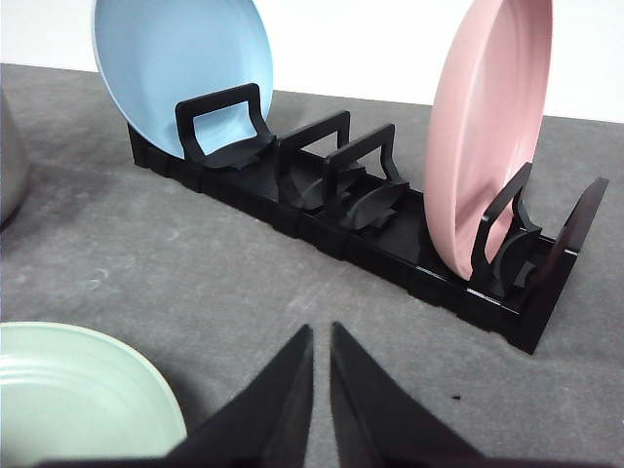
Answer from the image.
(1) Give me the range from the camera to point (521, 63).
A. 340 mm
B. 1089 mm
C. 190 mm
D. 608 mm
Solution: A.
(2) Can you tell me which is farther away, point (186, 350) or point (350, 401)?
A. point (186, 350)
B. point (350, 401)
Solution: A.
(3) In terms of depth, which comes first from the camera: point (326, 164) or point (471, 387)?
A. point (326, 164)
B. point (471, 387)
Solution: B.
